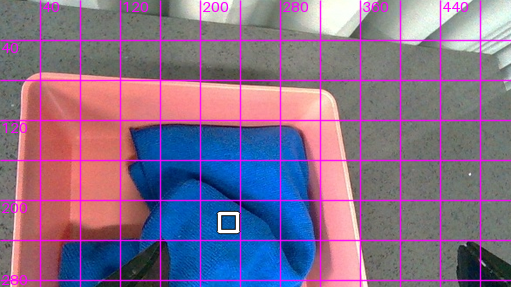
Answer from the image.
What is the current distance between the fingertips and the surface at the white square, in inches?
8 inches
